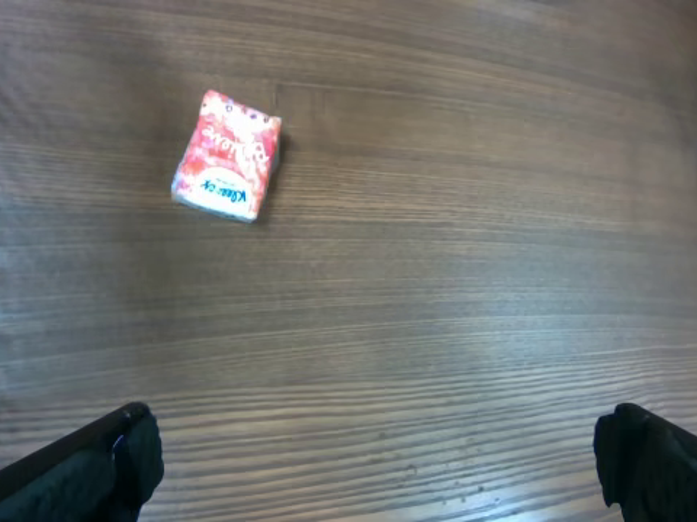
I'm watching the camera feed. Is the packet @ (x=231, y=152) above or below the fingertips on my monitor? above
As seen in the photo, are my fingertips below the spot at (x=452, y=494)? no
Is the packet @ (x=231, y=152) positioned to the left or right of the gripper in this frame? left
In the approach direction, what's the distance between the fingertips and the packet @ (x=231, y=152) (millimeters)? 234 millimeters
